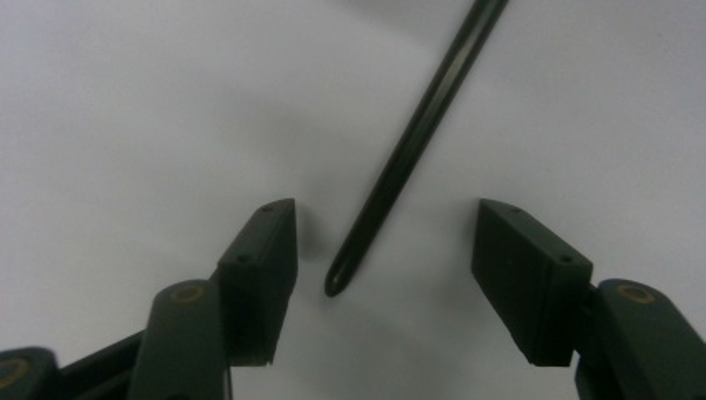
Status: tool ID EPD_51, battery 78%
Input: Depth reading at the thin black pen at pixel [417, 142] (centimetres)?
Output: ~10.9 cm
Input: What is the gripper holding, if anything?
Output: Nothing, the jaws are open.
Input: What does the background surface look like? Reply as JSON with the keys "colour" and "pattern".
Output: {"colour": "pale grey or white", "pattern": "plain"}
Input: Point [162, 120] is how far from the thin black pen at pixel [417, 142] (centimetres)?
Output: ~8.2 cm
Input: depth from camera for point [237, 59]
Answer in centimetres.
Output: ~11.1 cm
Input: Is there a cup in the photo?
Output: No, there isn't.
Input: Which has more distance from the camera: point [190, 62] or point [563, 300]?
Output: Point [190, 62]
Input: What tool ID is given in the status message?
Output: EPD_51
